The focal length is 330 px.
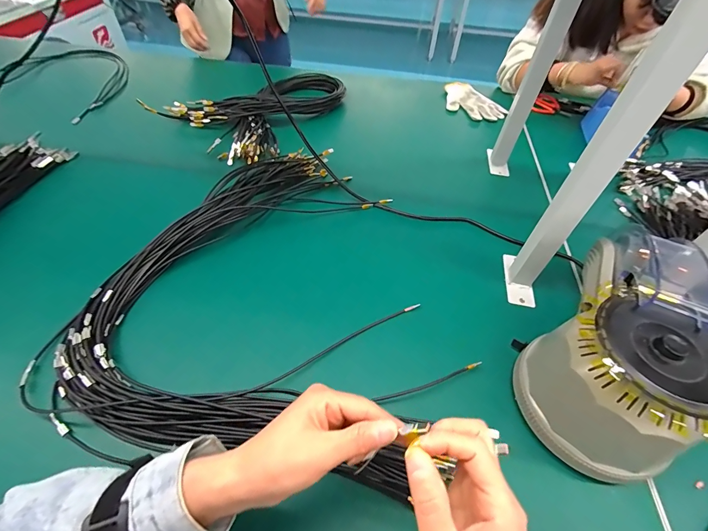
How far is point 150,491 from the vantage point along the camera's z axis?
0.755 feet

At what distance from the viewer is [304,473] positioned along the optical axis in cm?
22.1

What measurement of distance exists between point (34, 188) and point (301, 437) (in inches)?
30.25

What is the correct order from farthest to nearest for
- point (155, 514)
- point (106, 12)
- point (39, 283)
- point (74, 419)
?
point (106, 12), point (39, 283), point (74, 419), point (155, 514)

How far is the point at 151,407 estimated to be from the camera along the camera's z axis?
14.19 inches

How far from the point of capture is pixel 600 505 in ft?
1.14

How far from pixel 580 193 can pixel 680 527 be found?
35.7 centimetres

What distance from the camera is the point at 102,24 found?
1.80 m

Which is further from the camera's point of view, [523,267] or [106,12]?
[106,12]

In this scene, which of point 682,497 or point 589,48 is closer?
point 682,497

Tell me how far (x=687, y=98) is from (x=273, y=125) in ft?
3.46

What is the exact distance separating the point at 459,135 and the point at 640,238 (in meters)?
0.51

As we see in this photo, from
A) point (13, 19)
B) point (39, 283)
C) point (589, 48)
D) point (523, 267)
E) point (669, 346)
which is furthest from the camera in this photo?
point (13, 19)

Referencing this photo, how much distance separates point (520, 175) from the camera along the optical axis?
0.72m

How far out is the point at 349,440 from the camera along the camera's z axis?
0.23m

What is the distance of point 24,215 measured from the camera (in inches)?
25.09

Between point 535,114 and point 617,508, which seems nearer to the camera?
point 617,508

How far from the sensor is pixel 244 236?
56.8cm

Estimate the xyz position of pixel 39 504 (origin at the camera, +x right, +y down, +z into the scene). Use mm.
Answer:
(-226, 172, 240)

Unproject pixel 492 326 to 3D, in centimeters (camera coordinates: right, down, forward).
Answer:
(19.5, 8.6, 46.8)

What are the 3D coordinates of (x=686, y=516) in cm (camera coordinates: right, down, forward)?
(34.0, 25.7, 34.2)

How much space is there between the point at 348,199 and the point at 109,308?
414 millimetres

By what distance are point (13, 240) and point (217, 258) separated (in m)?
0.42
